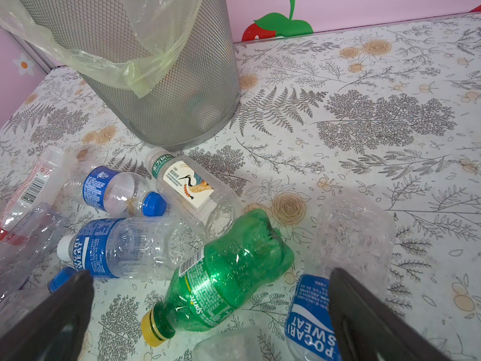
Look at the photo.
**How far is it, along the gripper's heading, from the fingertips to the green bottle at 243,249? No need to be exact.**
approx. 9 centimeters

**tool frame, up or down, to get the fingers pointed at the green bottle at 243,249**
down

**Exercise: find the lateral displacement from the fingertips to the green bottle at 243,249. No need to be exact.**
right 3 centimeters

